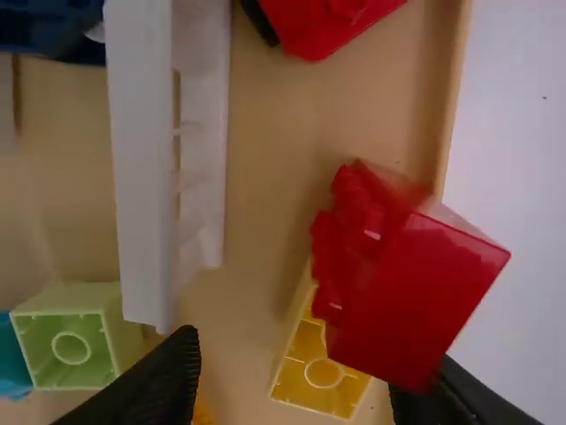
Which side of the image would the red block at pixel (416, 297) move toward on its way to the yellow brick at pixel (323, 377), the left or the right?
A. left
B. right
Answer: A. left
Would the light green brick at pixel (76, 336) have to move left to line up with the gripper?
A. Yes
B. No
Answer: B. No
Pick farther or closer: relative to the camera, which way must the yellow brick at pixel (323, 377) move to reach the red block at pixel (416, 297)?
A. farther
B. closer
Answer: B. closer
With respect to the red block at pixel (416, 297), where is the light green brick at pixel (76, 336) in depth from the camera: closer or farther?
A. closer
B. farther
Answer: B. farther
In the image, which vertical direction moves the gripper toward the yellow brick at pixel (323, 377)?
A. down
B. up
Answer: A. down
